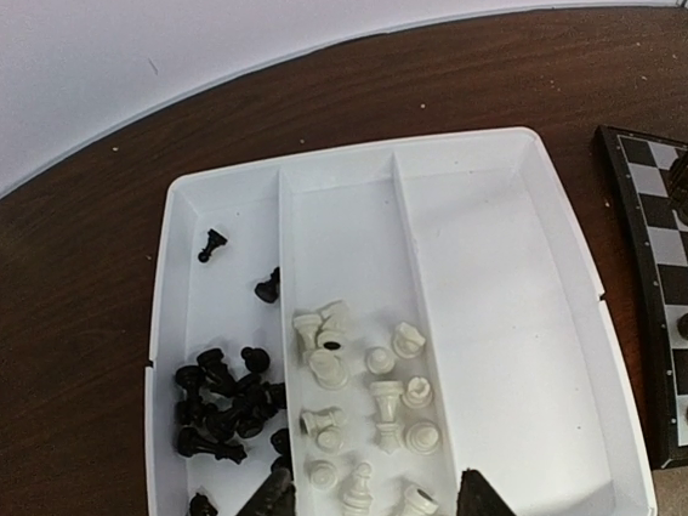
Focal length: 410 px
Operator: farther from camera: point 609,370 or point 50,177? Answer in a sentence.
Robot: Comparing how far point 609,370 and point 50,177 are from the camera, the farther is point 50,177.
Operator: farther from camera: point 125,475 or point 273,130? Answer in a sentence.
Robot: Comparing how far point 125,475 and point 273,130 are from the camera, the farther is point 273,130.
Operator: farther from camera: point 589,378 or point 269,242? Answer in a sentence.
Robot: Comparing how far point 589,378 and point 269,242 are from the camera, the farther is point 269,242.
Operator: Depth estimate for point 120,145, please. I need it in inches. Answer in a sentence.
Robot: Point 120,145 lies at roughly 14.9 inches from the camera.
